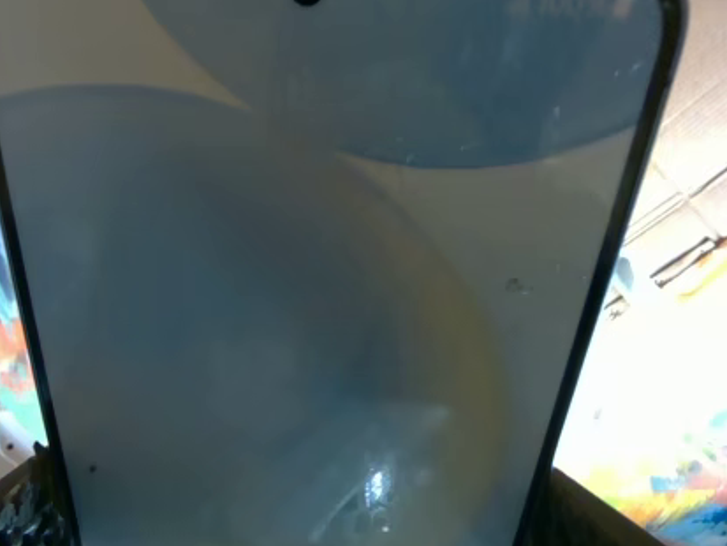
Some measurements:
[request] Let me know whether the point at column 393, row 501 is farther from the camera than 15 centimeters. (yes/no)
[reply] no
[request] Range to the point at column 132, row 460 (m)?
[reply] about 0.081 meters
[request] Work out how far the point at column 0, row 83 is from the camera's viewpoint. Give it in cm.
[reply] about 6.1 centimeters
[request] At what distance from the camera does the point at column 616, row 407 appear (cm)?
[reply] about 112.0 centimeters
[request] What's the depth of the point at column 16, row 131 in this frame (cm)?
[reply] about 6.3 centimeters
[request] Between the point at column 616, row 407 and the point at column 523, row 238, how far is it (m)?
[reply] about 1.174 meters
